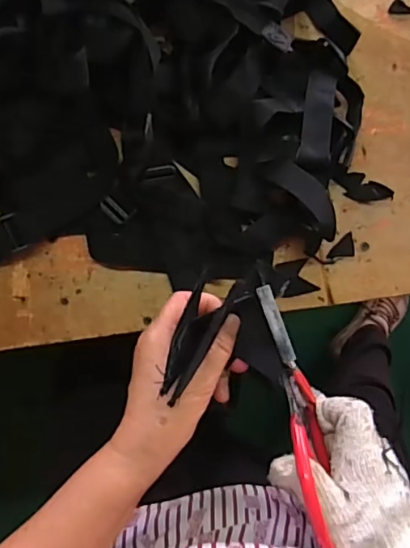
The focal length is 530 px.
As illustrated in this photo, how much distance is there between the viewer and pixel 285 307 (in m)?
0.461

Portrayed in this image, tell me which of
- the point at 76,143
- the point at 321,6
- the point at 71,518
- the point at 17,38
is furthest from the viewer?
the point at 321,6

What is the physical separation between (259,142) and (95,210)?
0.510 ft

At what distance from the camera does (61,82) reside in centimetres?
41.2

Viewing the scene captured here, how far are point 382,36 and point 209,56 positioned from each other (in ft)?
0.612

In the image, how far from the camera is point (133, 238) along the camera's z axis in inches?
18.34

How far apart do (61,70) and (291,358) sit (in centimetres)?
27.7

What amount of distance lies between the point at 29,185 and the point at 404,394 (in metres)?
0.937

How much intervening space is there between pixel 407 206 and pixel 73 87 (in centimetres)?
30.1

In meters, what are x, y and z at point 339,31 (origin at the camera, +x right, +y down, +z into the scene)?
(0.126, -0.227, 0.492)

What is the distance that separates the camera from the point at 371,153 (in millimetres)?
481

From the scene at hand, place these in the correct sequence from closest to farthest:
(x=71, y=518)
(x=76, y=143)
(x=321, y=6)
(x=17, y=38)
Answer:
(x=71, y=518), (x=17, y=38), (x=76, y=143), (x=321, y=6)

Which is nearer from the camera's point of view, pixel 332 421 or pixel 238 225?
pixel 332 421

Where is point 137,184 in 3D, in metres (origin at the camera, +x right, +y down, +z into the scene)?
(-0.055, -0.073, 0.436)

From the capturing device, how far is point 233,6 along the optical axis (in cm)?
43.9

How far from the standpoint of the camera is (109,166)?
466 millimetres

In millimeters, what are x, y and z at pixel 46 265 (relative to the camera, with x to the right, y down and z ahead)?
(-135, -7, 464)

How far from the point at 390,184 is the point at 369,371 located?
0.578m

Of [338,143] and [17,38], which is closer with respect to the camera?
[17,38]

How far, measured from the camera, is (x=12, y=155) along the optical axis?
427mm

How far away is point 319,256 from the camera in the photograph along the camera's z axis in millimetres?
466

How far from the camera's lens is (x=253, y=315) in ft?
1.238

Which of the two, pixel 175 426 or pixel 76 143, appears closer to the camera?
pixel 175 426
